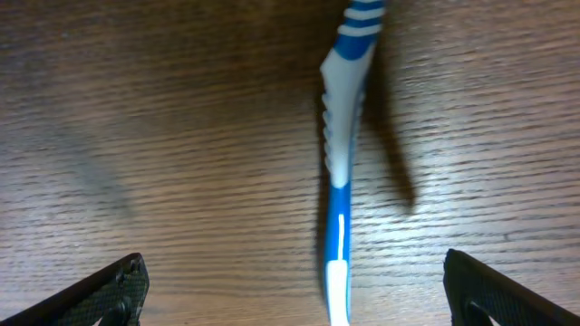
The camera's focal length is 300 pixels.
I want to know how far the spot at [486, 35] is from the camera. (in mm) Return JSON. Answer: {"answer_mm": 80}
I want to know how far the spot at [217, 302] is from the camera. (in mm) Return JSON. Answer: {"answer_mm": 132}
I want to know how far the spot at [276, 141] is from the camera. (in mm) Return JSON. Answer: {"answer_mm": 94}
I want to know how far the spot at [536, 79] is from the camera. (in mm) Return JSON. Answer: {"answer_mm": 86}
I want to know how far the spot at [379, 84] is from the camera. (in mm) Return JSON. Answer: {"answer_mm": 86}
I want to know how far the spot at [514, 29] is from the camera. (in mm) Return JSON. Answer: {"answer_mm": 79}
